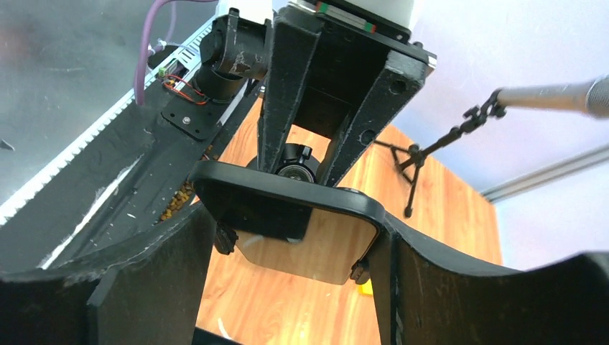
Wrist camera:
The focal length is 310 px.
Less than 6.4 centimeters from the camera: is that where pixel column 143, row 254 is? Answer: No.
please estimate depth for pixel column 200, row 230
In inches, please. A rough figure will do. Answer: Approximately 5 inches.
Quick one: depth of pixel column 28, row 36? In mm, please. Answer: Approximately 379 millimeters.
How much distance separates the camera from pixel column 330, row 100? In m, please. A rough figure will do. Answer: Approximately 0.18 meters.
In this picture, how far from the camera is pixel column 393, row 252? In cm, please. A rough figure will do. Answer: Approximately 10 centimeters.
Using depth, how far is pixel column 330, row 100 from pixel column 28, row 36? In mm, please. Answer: Approximately 425 millimeters.
